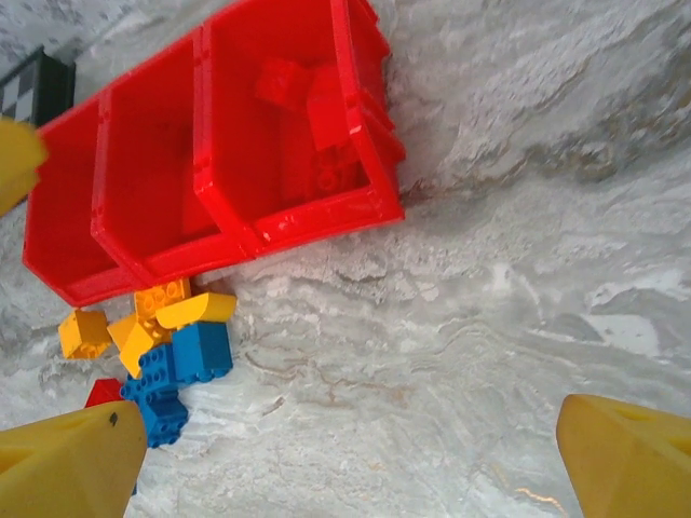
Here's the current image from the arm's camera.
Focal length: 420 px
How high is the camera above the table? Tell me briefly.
The camera is 266 mm above the table.
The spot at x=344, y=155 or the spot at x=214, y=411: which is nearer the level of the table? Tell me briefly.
Of the spot at x=344, y=155 and the spot at x=214, y=411, the spot at x=214, y=411 is lower.
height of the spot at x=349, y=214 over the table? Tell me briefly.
Measured up from the table, the spot at x=349, y=214 is at 38 mm.
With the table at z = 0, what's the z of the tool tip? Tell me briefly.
To bring its tips level with the table, the hand must descend 180 mm.
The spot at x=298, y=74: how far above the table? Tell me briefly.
Relative to the table, the height of the spot at x=298, y=74 is 37 mm.
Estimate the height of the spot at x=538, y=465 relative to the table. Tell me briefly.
Relative to the table, the height of the spot at x=538, y=465 is 0 mm.
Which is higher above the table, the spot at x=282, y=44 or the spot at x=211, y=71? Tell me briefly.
The one that's higher is the spot at x=211, y=71.
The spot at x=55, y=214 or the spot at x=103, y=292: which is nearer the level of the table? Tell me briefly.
The one that's lower is the spot at x=103, y=292.
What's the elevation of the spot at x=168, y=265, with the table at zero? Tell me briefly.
The spot at x=168, y=265 is 39 mm above the table.
